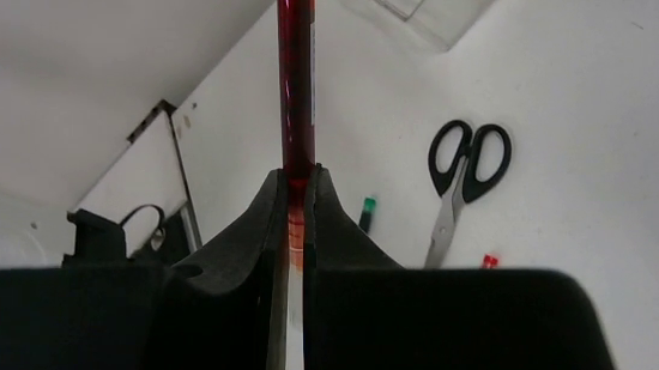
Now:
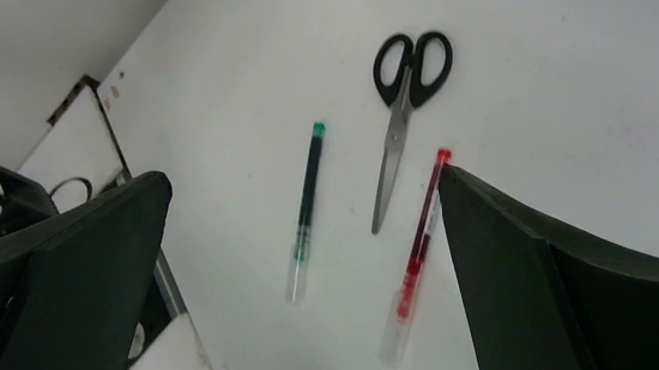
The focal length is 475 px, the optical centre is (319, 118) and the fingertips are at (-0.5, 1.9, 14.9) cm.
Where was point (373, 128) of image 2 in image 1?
[423, 213]
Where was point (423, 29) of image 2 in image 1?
[484, 119]
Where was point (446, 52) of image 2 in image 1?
[504, 148]
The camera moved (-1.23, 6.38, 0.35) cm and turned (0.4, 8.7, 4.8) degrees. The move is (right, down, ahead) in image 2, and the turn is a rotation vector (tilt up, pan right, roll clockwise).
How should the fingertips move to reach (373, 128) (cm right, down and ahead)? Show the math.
In image 1: (423, 213)
Lens distortion: small
With the camera's turn undone = (423, 213) rotated by (-0.4, -8.7, -4.8) degrees = (357, 208)
Shift in y = 208 − 128 = 80 px
Pixels from centre = 208 − 118 = 90 px
Depth = (focal length × move down − pixels from centre × move ahead) / shift = (475 × 6.38 − 90 × 0.35) / 80 = (3030.5 − 31.5) / 80 = 2999 / 80 = 37.5 cm
Right of the camera = (x − centre x) × depth / focal length = (373 − 319) × 37.5 / 475 = 4.3 cm
Down from the camera = (y − centre y) × depth / focal length = (128 − 118) × 37.5 / 475 = 0.8 cm
Offset = (right, down, depth) − fingertips = (4.3, 0.8, 37.5) − (-0.5, 1.9, 14.9) = (4.8, -1.1, 22.6) cm
Between the fingers? no
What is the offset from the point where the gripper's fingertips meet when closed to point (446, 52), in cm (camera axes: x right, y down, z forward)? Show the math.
In image 1: (504, 148)
Lens distortion: small
With the camera's turn undone = (504, 148) rotated by (-0.4, -8.7, -4.8) degrees = (427, 138)
Shift in y = 138 − 52 = 86 px
Pixels from centre = 138 − 118 = 20 px
Depth = (focal length × move down − pixels from centre × move ahead) / shift = (475 × 6.38 − 20 × 0.35) / 86 = (3030.5 − 7) / 86 = 3023.5 / 86 = 35.2 cm
Right of the camera = (x − centre x) × depth / focal length = (446 − 319) × 35.2 / 475 = 9.4 cm
Down from the camera = (y − centre y) × depth / focal length = (52 − 118) × 35.2 / 475 = -4.9 cm
Offset = (right, down, depth) − fingertips = (9.4, -4.9, 35.2) − (-0.5, 1.9, 14.9) = (9.9, -6.8, 20.3) cm
Between the fingers? no
